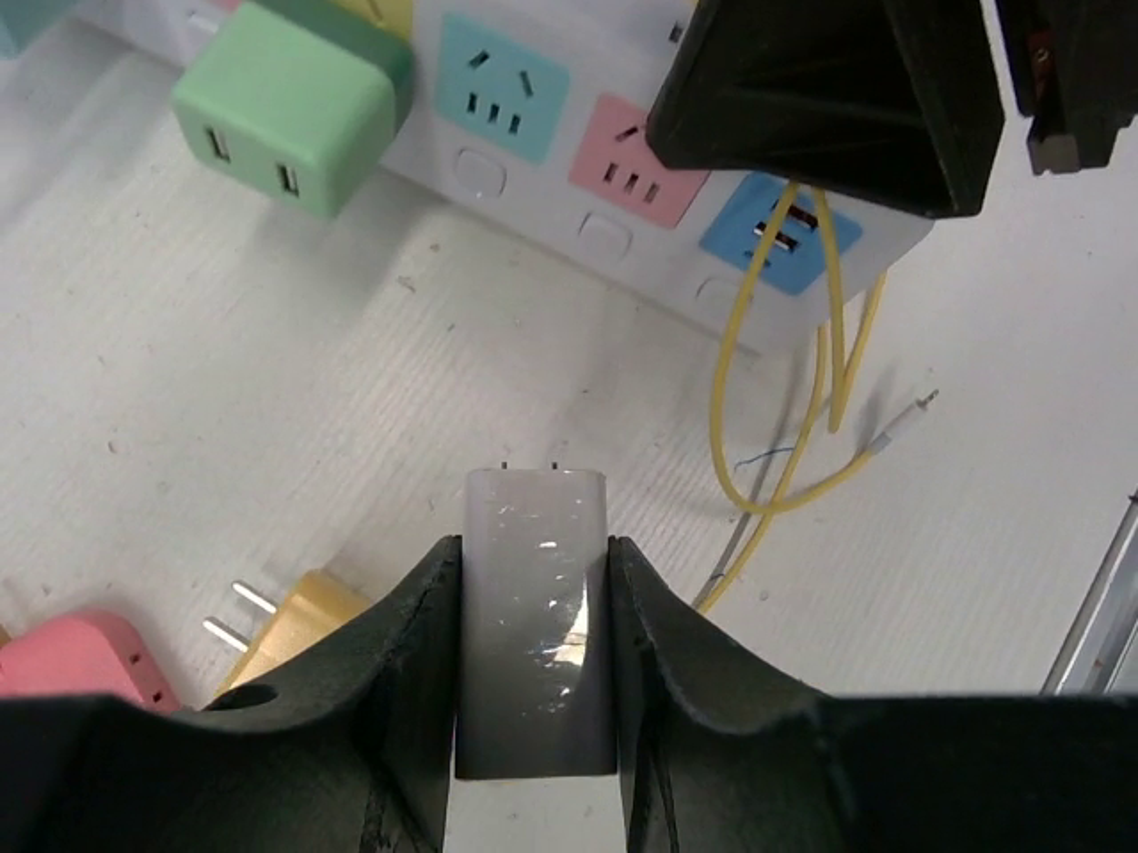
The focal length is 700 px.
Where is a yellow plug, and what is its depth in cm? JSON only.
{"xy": [303, 619], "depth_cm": 18.6}
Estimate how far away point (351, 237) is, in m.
0.22
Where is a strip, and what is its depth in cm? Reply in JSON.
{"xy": [534, 169], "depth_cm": 19.6}
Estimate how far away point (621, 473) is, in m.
0.23
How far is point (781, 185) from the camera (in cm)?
16.6
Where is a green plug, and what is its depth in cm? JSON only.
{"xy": [285, 105], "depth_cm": 15.6}
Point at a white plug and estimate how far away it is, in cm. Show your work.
Pixel: (537, 656)
Opposite edges: (536, 470), (536, 777)
Size in the image = 777 - 470 = 307 px
True size ≈ 5.4 cm
Depth = focal length · true size / size in the image = 700 · 5.4 / 307 = 12.3 cm
